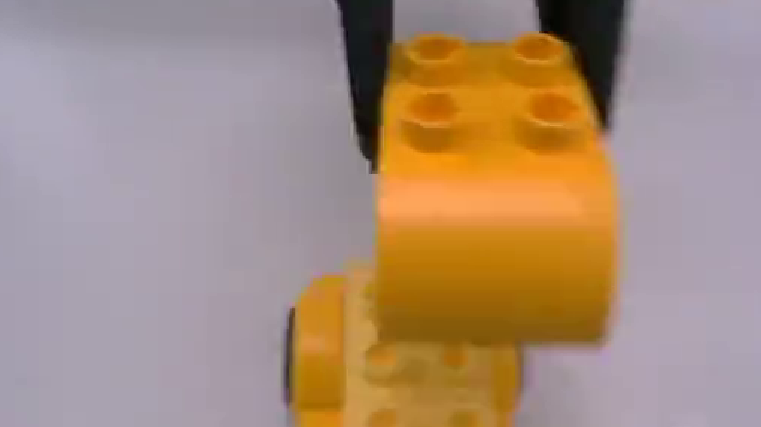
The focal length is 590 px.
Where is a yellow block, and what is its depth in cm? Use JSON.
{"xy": [496, 207], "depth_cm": 7.7}
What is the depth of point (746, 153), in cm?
25.0
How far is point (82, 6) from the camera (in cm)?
28.8
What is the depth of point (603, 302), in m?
0.08
